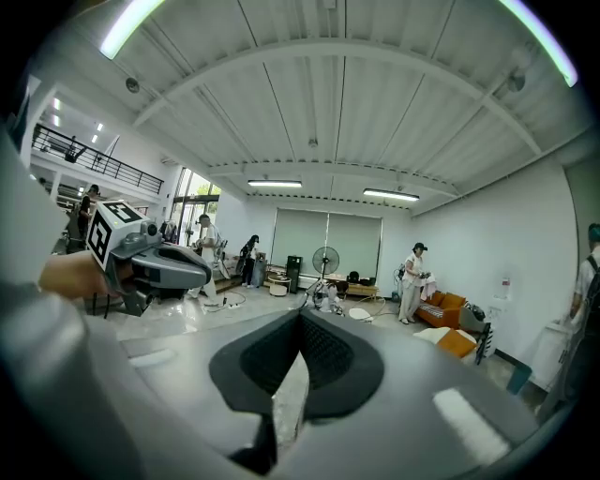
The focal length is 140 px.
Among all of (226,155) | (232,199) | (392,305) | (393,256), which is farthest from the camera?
(232,199)

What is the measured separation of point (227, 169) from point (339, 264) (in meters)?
4.233

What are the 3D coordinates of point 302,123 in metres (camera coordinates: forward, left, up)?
(1.628, -0.058, 1.603)

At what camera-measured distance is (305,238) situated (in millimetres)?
4791

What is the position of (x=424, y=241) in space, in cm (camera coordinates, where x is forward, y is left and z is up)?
(342.2, -375.5, -3.9)

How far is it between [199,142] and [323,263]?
14.392 ft

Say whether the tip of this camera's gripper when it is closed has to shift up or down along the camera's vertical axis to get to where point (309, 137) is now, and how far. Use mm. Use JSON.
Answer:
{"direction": "up", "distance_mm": 1622}

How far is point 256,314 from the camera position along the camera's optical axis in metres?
2.488

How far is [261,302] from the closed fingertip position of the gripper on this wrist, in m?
3.425

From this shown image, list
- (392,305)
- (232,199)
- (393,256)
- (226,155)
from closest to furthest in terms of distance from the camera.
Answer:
(226,155), (392,305), (393,256), (232,199)

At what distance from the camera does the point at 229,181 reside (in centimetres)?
384.0

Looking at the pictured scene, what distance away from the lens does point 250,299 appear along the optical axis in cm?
316.0

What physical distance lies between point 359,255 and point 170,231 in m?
8.133

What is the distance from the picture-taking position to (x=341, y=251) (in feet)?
14.989

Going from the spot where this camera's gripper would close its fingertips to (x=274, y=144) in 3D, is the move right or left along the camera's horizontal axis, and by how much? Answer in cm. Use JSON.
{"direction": "left", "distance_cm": 40.3}

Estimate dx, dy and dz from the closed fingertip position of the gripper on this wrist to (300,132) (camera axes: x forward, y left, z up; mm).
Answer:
(1709, -41, 1648)

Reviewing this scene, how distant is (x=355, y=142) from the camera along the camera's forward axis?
1.826 metres

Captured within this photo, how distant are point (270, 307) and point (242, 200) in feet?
12.218

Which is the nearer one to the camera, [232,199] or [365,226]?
[365,226]

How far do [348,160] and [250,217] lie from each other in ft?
12.625

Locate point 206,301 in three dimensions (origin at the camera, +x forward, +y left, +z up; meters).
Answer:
(2.559, 1.923, -1.292)

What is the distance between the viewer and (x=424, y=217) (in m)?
3.471

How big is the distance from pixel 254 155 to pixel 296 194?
213.9 centimetres

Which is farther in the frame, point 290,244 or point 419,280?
point 290,244

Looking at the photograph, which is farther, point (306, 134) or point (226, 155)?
point (226, 155)

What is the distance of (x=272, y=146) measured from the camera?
7.239ft

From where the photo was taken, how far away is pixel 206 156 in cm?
251.3
